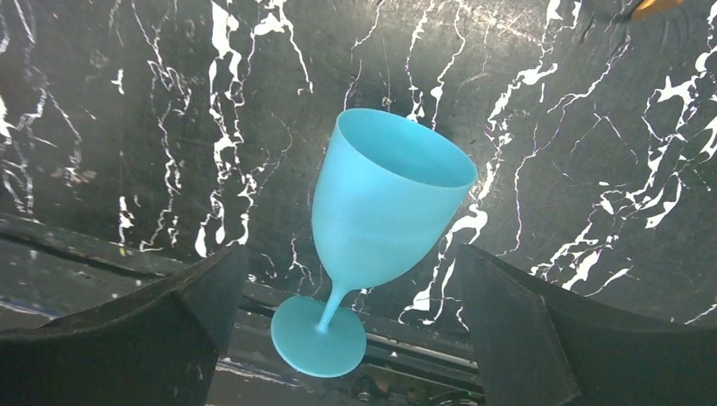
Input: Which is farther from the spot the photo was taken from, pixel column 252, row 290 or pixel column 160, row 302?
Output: The farther one is pixel column 252, row 290.
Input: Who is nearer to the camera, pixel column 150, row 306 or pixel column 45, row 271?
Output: That would be pixel column 150, row 306.
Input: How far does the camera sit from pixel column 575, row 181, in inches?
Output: About 9.8 inches.
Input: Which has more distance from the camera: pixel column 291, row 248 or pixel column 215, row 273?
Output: Pixel column 291, row 248 lies farther out.
